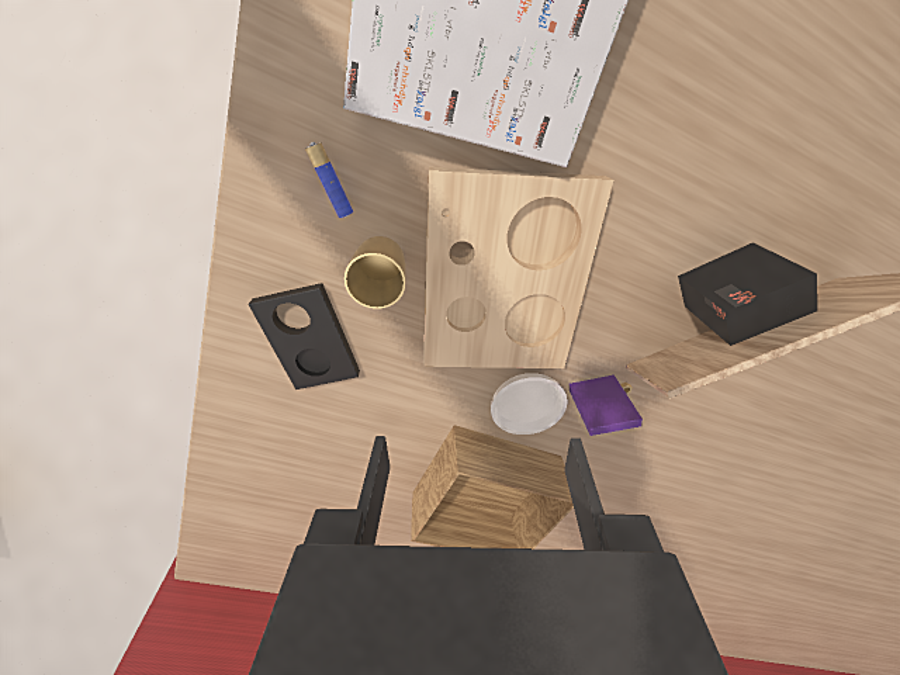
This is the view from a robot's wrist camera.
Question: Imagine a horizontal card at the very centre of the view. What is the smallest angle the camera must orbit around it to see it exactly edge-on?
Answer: 57 degrees

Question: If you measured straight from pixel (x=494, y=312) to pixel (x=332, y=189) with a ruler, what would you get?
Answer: 0.14 metres

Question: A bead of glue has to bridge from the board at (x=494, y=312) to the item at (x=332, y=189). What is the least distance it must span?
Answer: 0.05 metres

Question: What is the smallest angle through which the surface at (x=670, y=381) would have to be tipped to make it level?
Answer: 59 degrees

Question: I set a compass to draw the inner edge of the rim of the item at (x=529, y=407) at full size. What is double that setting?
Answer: 0.06 metres

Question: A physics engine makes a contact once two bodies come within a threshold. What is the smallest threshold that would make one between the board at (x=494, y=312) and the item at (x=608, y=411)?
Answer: 0.03 metres

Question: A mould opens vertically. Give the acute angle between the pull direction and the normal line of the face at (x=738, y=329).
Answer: 0 degrees

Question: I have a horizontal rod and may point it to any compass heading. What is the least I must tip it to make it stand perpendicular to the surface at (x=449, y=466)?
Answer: 0 degrees

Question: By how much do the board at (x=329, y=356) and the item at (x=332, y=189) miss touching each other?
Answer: 0.05 metres

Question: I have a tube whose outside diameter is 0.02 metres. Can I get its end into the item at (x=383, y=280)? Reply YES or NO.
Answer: YES

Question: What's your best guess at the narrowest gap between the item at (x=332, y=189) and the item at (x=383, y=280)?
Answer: 0.02 metres

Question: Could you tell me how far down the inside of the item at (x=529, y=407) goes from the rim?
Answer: 0.01 metres

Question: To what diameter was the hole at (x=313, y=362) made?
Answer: 0.03 metres

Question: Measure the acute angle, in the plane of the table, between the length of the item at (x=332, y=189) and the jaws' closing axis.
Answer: 73 degrees

